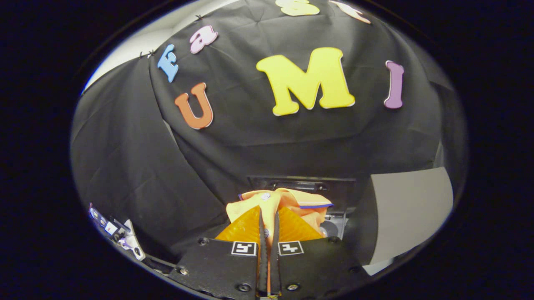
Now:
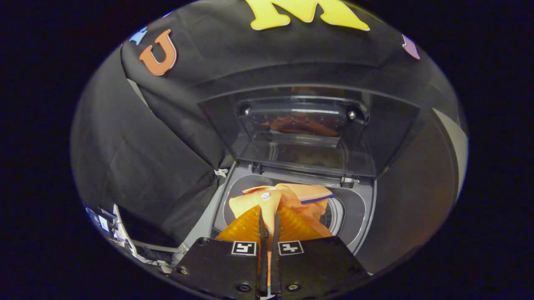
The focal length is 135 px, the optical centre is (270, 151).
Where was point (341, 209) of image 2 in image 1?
[323, 234]
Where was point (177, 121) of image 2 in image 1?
[204, 169]
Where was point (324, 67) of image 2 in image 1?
[319, 143]
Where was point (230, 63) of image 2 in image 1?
[254, 136]
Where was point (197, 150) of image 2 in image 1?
[217, 193]
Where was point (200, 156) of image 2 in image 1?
[217, 199]
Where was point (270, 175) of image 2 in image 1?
hidden
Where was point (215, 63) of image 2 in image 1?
[243, 134]
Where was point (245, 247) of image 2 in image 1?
on the gripper
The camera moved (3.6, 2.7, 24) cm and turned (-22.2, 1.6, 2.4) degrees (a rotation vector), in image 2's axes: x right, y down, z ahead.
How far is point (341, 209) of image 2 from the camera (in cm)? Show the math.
Same point in image 1: (323, 234)
Lens distortion: too large to triangulate
Depth by eye ~ 24.4 cm
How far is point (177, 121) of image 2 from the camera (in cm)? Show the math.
Same point in image 1: (204, 169)
Lens distortion: too large to triangulate
Depth by eye ~ 63.3 cm
